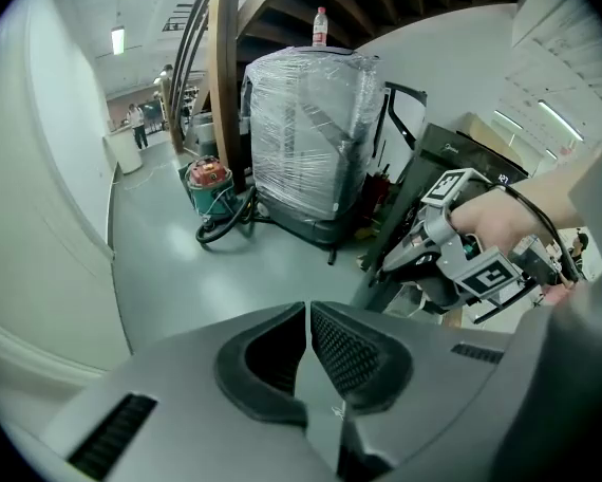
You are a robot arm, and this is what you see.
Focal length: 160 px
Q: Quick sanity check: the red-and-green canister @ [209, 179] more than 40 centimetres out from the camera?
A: yes
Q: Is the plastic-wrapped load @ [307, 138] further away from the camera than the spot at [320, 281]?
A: no
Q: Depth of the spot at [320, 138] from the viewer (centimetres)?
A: 61.2 centimetres
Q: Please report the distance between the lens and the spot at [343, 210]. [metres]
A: 0.899 metres
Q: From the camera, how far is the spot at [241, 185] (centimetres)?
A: 133.6 centimetres
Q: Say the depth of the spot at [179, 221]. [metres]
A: 1.146 metres
